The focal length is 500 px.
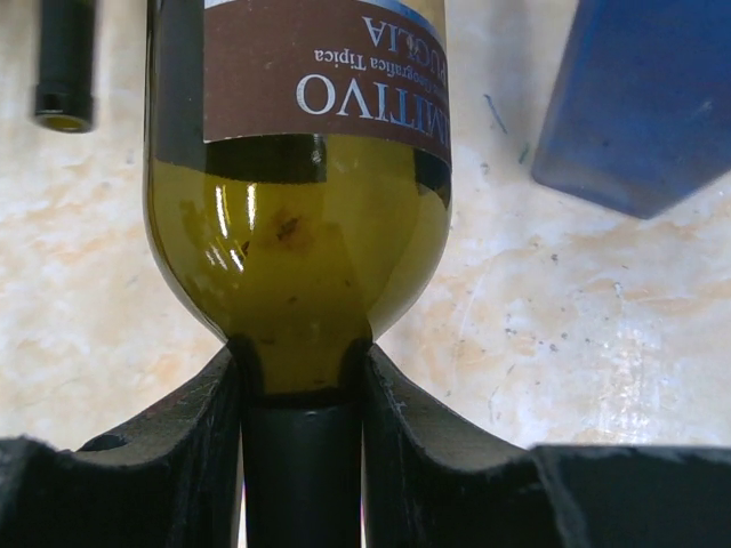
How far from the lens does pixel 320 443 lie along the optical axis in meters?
0.10

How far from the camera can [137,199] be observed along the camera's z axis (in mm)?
309

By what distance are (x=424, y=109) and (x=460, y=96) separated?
180 mm

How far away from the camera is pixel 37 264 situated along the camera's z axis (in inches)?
12.79

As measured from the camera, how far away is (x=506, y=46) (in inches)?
10.30

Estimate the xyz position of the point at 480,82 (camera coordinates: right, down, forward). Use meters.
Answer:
(0.059, -0.100, 0.263)

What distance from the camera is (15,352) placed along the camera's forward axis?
32.4cm

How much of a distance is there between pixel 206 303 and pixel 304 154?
0.04 metres

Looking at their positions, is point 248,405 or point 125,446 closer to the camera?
point 125,446

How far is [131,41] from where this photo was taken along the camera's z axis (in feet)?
1.05

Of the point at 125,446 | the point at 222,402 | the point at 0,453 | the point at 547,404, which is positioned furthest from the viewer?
the point at 547,404

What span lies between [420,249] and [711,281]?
19.1 centimetres

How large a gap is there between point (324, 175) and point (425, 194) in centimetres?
2.3

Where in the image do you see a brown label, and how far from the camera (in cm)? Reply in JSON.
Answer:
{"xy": [324, 79], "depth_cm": 8.6}

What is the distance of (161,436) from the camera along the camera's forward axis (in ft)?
0.24

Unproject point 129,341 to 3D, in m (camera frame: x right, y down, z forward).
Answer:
(-0.150, 0.043, 0.302)

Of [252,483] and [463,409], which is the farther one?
[463,409]

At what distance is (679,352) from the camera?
0.762 feet
